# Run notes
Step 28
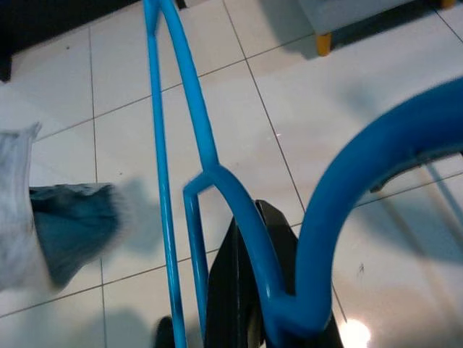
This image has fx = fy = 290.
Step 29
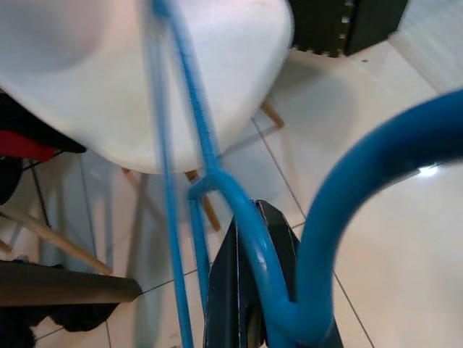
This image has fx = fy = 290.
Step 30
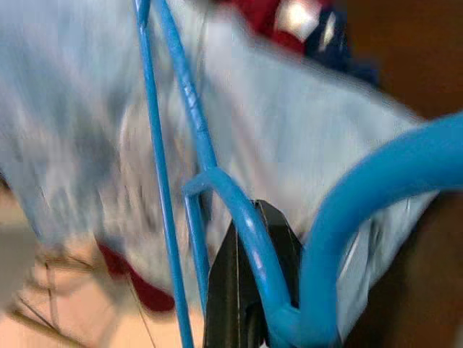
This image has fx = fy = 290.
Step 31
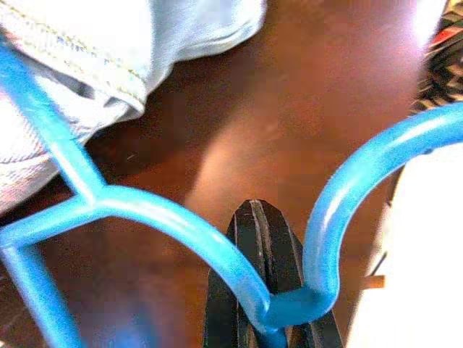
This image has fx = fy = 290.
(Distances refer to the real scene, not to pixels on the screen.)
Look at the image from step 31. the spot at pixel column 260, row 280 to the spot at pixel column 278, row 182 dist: 93 mm
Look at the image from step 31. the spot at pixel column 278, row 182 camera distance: 153 mm
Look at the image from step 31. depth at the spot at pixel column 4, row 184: 89 mm
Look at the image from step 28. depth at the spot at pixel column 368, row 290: 684 mm
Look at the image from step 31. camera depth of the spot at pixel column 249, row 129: 159 mm
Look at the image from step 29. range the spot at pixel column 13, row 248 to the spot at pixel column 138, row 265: 464 mm
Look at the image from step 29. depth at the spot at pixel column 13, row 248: 942 mm
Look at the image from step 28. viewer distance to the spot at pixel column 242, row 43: 1094 mm
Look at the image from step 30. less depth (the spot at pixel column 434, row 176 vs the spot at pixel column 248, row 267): The spot at pixel column 434, row 176
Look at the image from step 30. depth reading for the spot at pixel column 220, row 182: 90 mm
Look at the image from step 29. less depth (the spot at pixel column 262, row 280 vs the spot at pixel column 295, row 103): The spot at pixel column 262, row 280
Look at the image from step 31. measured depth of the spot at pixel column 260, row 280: 64 mm
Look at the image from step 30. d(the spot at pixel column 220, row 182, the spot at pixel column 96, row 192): 121 mm
